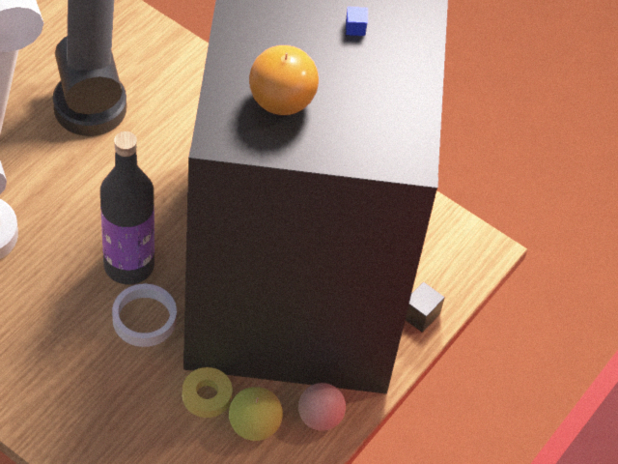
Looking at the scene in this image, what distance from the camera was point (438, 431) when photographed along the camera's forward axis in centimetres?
326.4

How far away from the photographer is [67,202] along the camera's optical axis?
2.417m

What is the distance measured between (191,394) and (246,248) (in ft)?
1.045

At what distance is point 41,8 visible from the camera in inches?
103.87

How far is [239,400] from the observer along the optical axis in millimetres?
2174

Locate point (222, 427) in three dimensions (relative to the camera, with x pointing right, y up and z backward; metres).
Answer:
(-0.122, -0.276, -2.218)

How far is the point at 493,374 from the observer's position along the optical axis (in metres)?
3.352

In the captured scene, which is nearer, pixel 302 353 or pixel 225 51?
pixel 225 51

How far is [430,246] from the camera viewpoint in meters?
2.424

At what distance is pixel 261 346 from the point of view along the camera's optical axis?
219.3 cm

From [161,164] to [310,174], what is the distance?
2.158ft

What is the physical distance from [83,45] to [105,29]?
44 mm

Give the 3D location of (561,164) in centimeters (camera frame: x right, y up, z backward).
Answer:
(59.3, 15.8, -369.1)

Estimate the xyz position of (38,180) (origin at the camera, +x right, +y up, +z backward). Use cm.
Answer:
(-42.0, 8.0, -243.7)

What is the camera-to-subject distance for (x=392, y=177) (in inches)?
73.21

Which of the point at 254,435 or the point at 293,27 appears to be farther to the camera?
the point at 254,435

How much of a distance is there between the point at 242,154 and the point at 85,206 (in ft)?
2.022

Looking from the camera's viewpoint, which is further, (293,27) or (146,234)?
(146,234)

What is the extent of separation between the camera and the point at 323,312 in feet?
6.908

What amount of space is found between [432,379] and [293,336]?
1.215 meters

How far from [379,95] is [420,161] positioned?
0.110 meters
